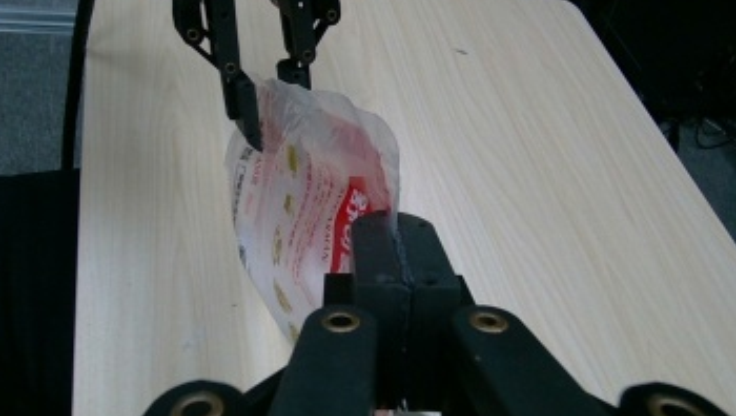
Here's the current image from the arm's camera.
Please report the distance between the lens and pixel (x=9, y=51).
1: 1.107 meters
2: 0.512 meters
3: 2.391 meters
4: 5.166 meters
1
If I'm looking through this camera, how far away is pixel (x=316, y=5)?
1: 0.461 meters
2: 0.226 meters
2
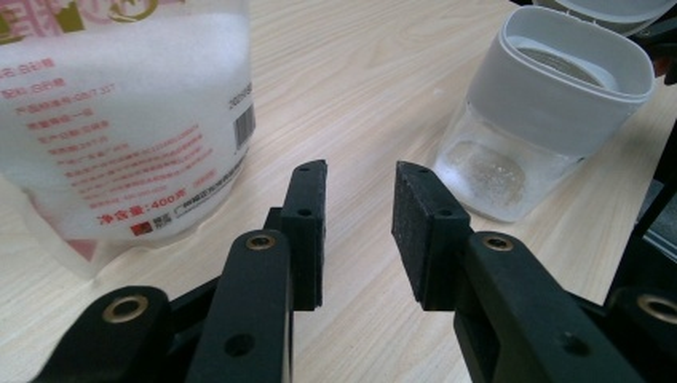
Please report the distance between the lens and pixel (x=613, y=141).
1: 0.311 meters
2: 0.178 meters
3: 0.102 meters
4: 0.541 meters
1
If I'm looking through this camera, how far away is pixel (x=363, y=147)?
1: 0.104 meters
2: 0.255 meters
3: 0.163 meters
2
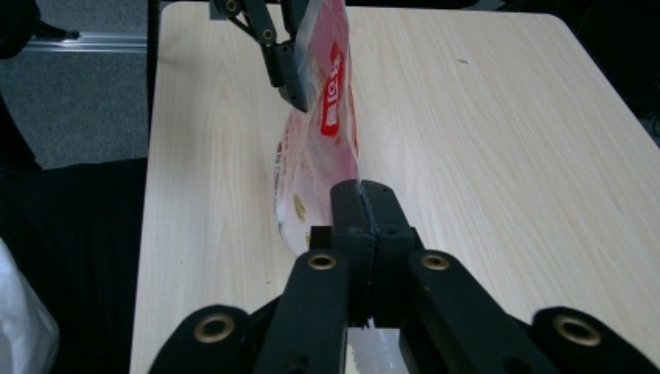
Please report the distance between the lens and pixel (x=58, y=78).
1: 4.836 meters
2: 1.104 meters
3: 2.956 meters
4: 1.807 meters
2
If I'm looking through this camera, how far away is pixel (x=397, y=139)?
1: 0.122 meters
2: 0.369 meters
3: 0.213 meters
2
